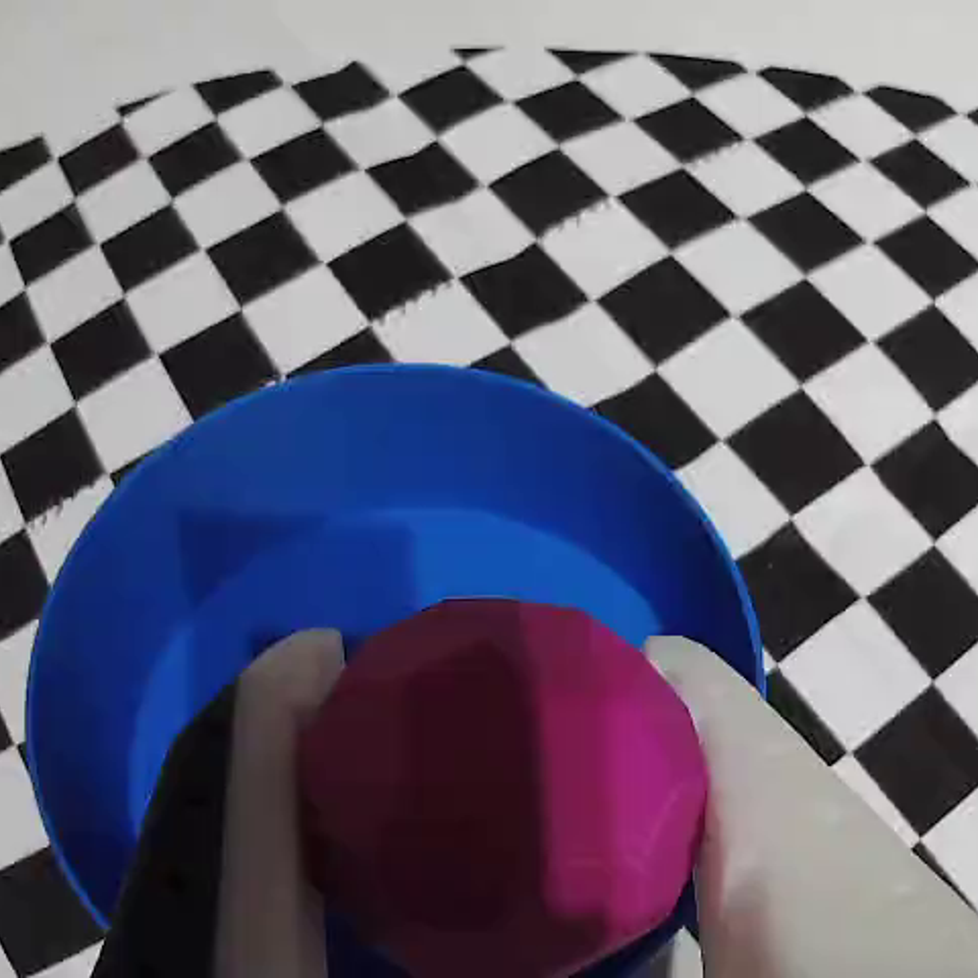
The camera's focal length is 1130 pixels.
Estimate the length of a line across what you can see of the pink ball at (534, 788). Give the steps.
Physical size: about 3.5 cm
Edge pixels: (300, 788), (705, 788)
Size in the image = 705 - 300 = 405 px
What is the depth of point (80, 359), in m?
0.225
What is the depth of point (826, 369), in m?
0.220
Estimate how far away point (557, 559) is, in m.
0.199
